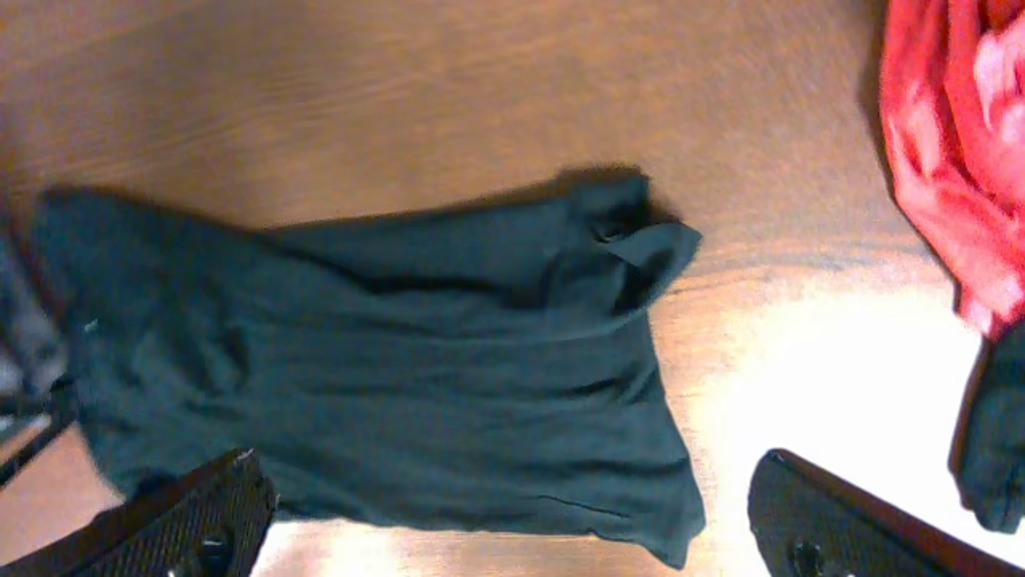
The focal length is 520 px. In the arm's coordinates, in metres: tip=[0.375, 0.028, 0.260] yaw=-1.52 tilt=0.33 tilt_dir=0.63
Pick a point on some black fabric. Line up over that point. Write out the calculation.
Black fabric: at (414, 351)
Where the gripper would land: (580, 282)
Error right in the picture ≈ -0.124 m
Error up in the picture ≈ -0.061 m
Picture right, in the arm's axes = (cos(yaw), sin(yaw)) = (cos(-1.52), sin(-1.52)) = (0.051, -0.999)
Picture up, in the arm's axes = (-sin(yaw), cos(yaw)) = (0.999, 0.051)
Move = error right × picture right + error up × picture up = -0.124 × (0.051, -0.999) + (-0.061) × (0.999, 0.051) = (-0.067, 0.121) m
New position = tip + move = (0.375, 0.028) + (-0.067, 0.121) = (0.308, 0.149) m
Length of the move = √((-0.067)² + 0.121²) = 0.138 m
Lined up to begin with (within 0.02 m)? 0.138 ≥ 0.02, so no
